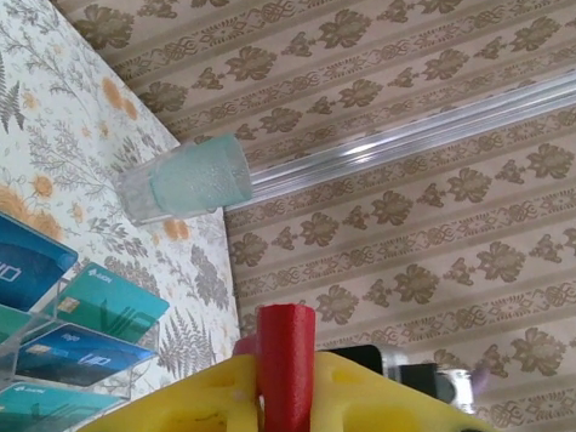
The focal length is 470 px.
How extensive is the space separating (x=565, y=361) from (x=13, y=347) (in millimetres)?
704

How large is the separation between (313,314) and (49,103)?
1.456 feet

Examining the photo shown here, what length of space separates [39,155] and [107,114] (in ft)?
0.51

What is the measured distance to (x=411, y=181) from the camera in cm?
84.5

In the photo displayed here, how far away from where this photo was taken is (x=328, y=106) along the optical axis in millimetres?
766

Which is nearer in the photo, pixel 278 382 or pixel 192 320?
pixel 278 382

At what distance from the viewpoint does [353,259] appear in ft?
2.69

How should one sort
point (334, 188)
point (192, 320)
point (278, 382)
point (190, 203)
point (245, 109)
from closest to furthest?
point (278, 382) < point (190, 203) < point (192, 320) < point (245, 109) < point (334, 188)

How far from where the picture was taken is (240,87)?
688mm

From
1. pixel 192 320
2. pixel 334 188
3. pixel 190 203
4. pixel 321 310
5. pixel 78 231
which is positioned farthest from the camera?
pixel 334 188

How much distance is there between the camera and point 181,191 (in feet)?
1.63

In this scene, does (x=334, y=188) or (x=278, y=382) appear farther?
(x=334, y=188)

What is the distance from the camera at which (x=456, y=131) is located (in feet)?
2.78

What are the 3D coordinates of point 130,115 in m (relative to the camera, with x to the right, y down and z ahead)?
(-0.204, -0.129, 0.601)

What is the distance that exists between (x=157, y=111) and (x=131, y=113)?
3.67 inches

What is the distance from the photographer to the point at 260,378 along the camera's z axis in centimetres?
7.3

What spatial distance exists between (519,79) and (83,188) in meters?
0.71

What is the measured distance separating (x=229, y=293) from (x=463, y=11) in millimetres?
541

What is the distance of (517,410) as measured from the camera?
667 mm

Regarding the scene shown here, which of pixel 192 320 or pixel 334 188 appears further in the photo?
pixel 334 188

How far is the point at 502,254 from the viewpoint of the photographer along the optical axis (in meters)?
0.75

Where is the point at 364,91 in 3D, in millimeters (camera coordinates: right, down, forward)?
(121, -198, 752)

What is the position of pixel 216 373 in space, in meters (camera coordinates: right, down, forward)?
(-0.012, 0.027, 0.082)
